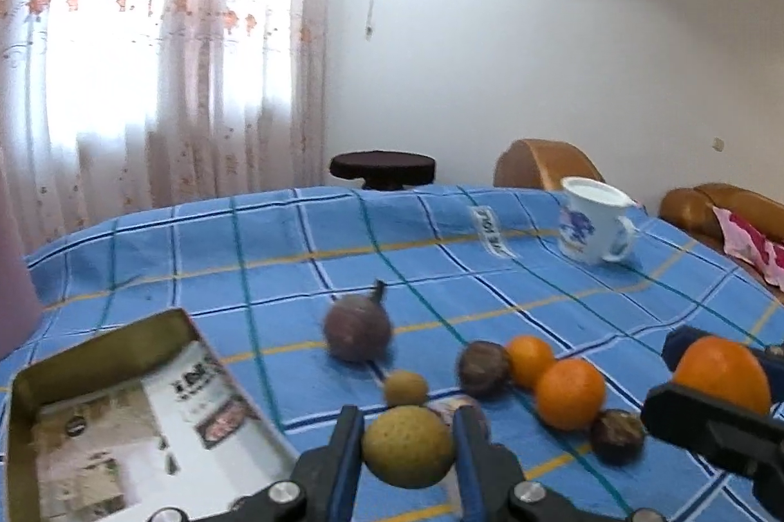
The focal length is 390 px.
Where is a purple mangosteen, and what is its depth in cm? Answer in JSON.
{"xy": [356, 327], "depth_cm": 26.1}
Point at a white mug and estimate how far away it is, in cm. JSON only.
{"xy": [593, 229], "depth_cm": 45.4}
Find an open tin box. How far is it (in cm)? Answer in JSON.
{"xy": [122, 445], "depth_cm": 18.8}
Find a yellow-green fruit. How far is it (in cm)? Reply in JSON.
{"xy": [408, 445], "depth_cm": 10.2}
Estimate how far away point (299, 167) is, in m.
2.158
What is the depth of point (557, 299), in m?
0.379
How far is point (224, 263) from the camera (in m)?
0.394
